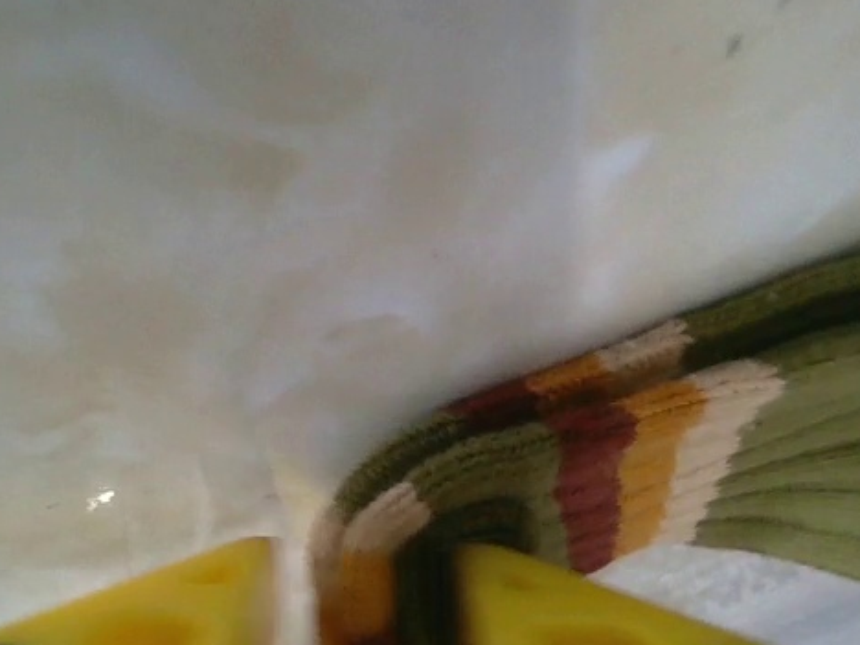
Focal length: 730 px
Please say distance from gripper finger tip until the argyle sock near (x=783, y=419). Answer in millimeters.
~61 mm
